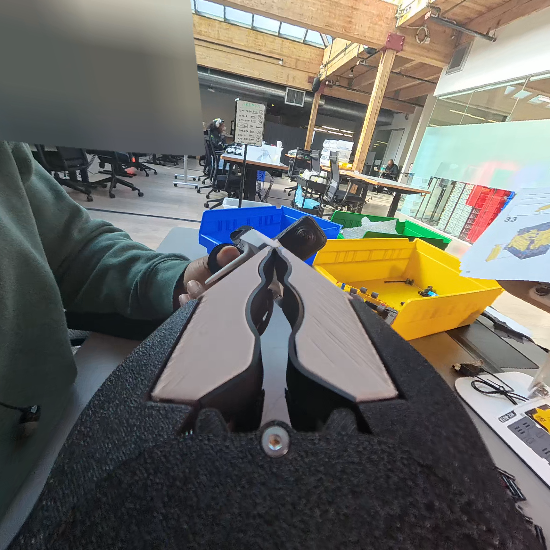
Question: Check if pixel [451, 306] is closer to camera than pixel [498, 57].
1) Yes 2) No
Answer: 1

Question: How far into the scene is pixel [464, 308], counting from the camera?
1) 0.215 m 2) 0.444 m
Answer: 2

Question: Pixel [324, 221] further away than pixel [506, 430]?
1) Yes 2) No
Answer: 1

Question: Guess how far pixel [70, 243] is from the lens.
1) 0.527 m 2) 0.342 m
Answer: 2

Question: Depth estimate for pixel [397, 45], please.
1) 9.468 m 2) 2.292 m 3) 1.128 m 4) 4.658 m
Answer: 4

